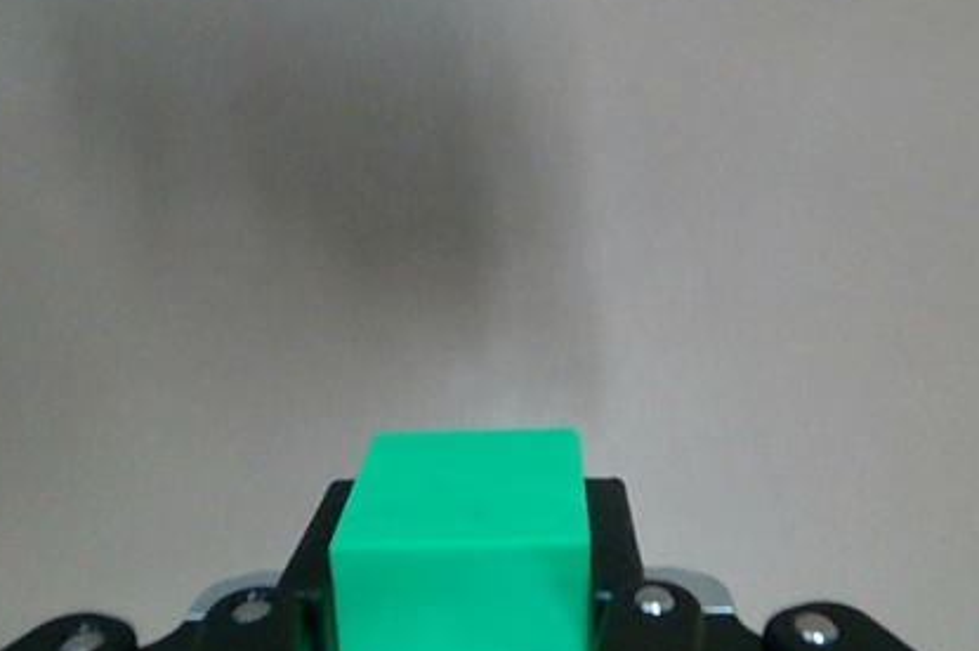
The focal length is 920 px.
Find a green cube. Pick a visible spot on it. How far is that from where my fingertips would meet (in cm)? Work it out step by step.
Where the fingertips would meet: at (476, 527), depth ≈ 16.4 cm
Green cube: at (461, 546), depth ≈ 11.7 cm
Ahead = object depth - fingertip depth = 11.7 - 16.4 = -4.7 cm
Right of the fingertips ≈ 0.1 cm
Down from the fingertips ≈ -1.5 cm
Distance = sqrt(ahead^2 + right^2 + down^2) = sqrt((-4.7)^2 + 0.1^2 + (-1.5)^2) = 4.9 cm
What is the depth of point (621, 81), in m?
0.276
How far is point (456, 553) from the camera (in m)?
0.117
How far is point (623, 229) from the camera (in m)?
0.273
